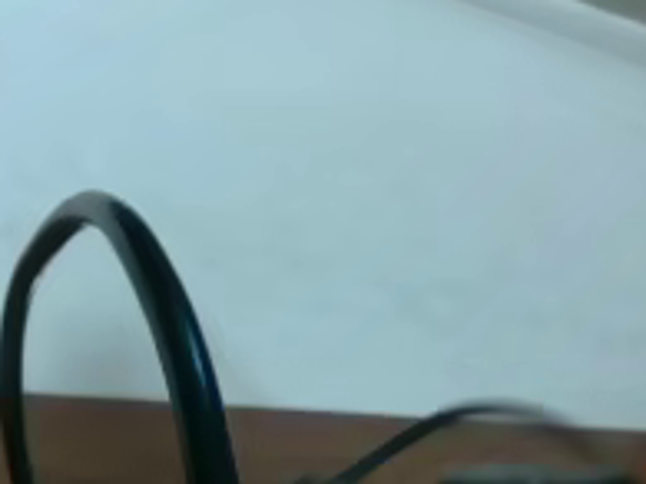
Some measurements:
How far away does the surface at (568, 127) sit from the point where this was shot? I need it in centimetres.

69.6

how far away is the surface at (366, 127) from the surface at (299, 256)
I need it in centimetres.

10.7

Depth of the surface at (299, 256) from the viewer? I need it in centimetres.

69.7

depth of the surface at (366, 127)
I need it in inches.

24.9

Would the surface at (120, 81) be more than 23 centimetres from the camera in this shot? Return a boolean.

True

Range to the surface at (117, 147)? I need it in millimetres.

576

